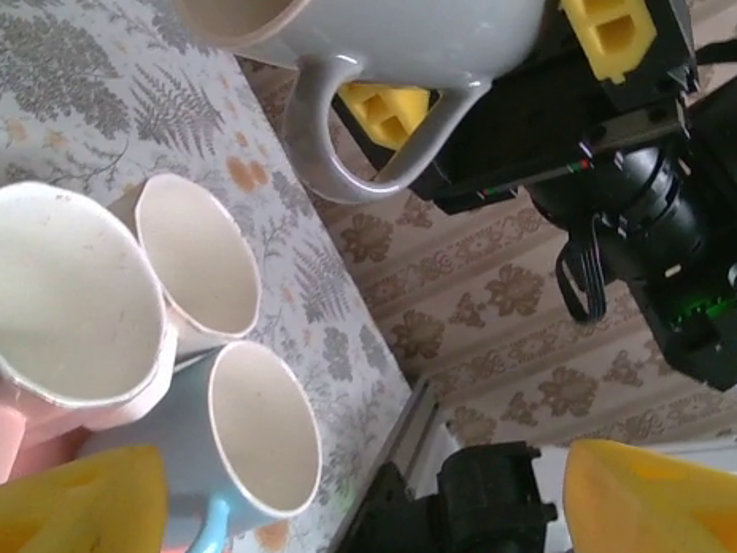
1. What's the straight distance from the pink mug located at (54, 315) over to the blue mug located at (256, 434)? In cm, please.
approx. 12.1 cm
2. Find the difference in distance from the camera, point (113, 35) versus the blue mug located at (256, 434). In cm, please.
approx. 19.0 cm
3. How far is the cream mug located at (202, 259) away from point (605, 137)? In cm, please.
approx. 20.5 cm
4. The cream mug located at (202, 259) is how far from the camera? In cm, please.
approx. 32.1 cm
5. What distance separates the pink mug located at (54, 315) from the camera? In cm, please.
approx. 24.8 cm
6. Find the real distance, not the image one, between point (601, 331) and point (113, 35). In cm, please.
approx. 60.8 cm
